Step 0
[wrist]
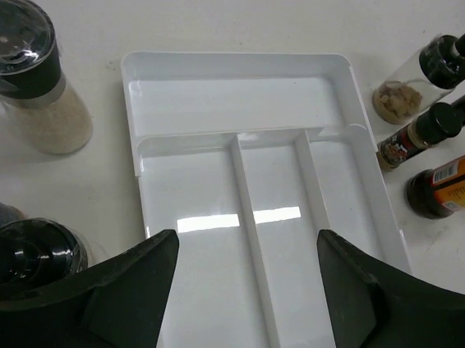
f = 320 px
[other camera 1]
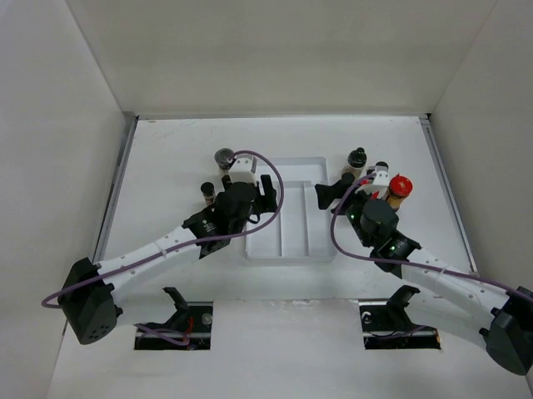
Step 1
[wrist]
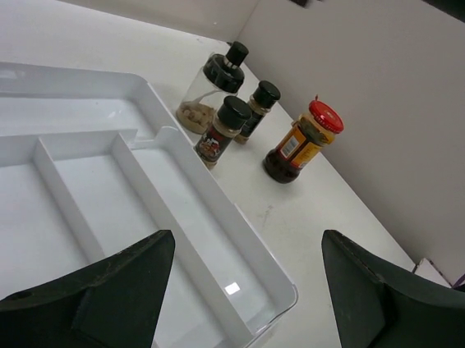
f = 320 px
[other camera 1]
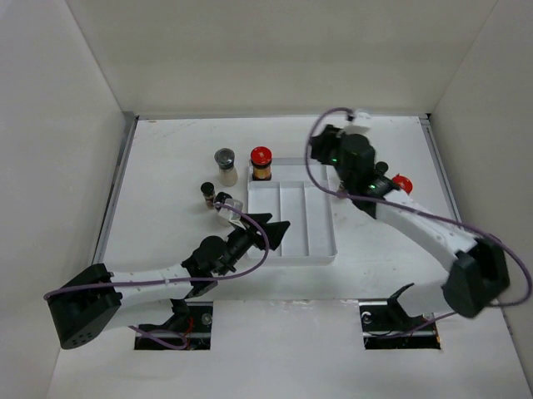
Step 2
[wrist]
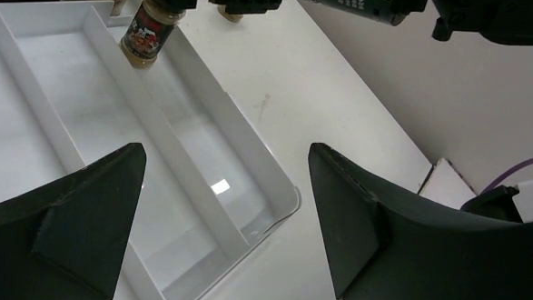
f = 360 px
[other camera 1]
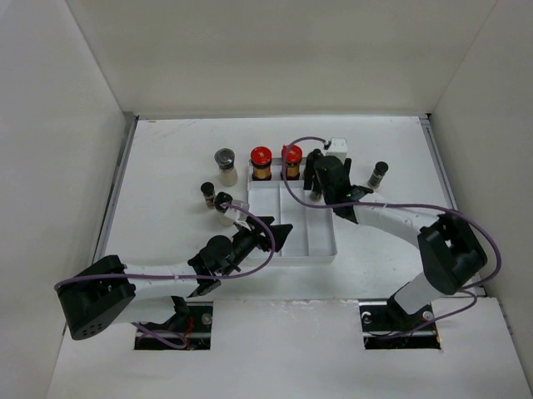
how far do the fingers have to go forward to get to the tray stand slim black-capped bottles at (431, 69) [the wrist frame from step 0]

10.3 inches.

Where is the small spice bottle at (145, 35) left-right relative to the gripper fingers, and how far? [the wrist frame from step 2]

Left 3.2 inches.

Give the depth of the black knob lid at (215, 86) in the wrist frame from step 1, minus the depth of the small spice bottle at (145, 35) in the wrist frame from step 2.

4.5 inches.

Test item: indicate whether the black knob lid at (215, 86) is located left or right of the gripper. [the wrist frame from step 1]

Left.

